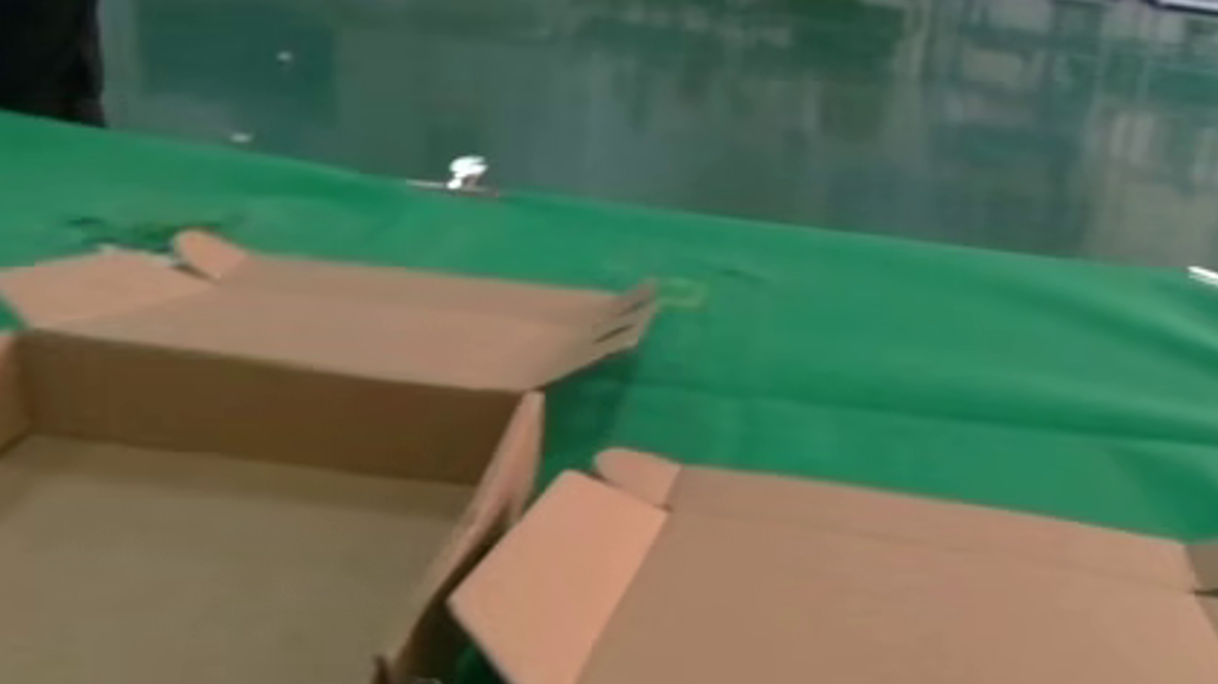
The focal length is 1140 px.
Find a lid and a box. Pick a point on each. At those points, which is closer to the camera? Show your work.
Lid: pixel (218, 299), depth ≈ 64.4 cm
Box: pixel (169, 526), depth ≈ 46.8 cm
Comparison: 46.8 < 64.4
Answer: box
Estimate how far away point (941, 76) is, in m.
4.739
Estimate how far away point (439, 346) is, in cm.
59.1
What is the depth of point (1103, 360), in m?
0.710
